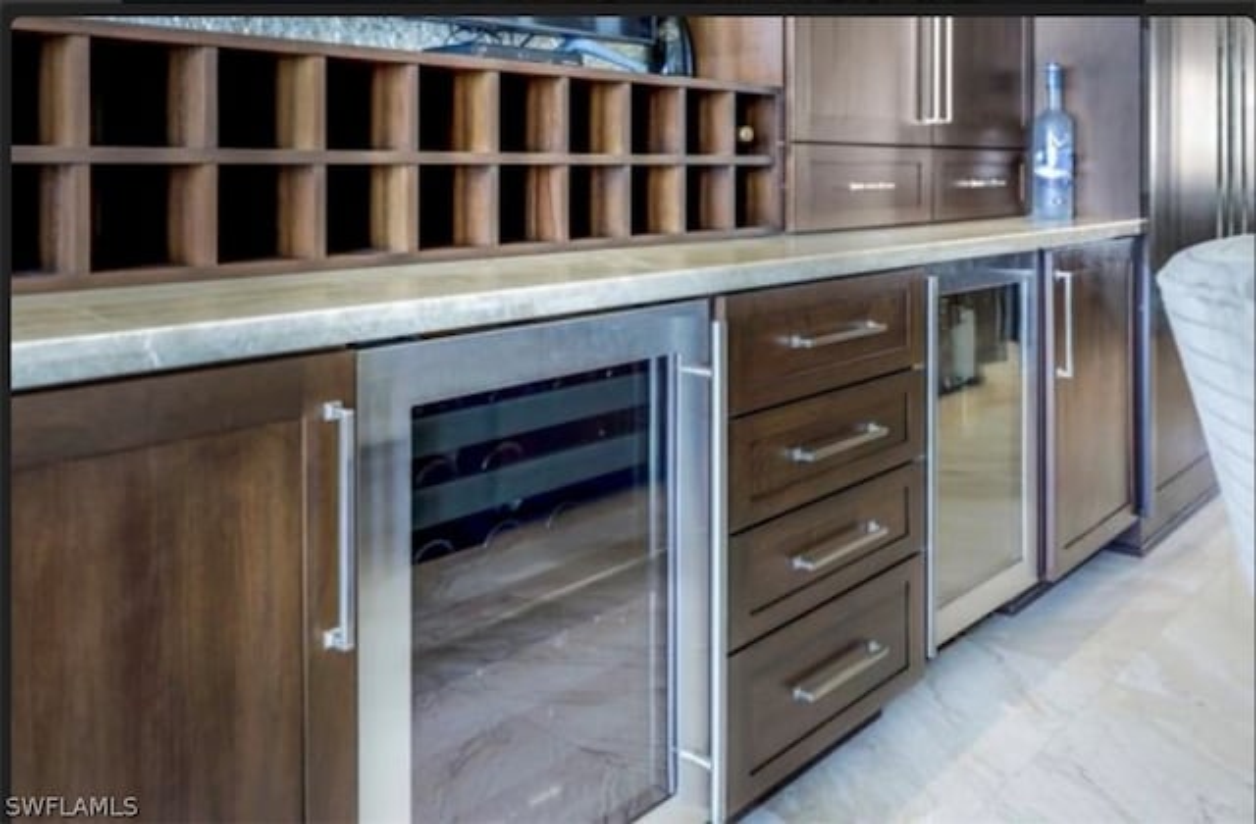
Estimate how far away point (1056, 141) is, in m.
2.758
